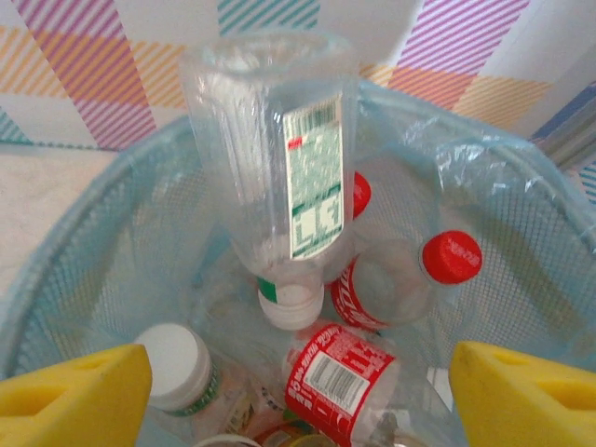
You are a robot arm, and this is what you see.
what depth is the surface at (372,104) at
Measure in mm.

188 millimetres.

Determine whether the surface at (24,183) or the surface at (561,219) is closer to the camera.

The surface at (561,219).

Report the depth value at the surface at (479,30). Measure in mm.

331 millimetres.

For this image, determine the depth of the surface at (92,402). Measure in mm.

About 69 millimetres.

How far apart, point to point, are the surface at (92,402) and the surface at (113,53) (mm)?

Estimated: 379 millimetres.

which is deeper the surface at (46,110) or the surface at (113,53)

Looks like the surface at (46,110).

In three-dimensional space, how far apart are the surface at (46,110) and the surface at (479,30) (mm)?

The distance is about 476 millimetres.

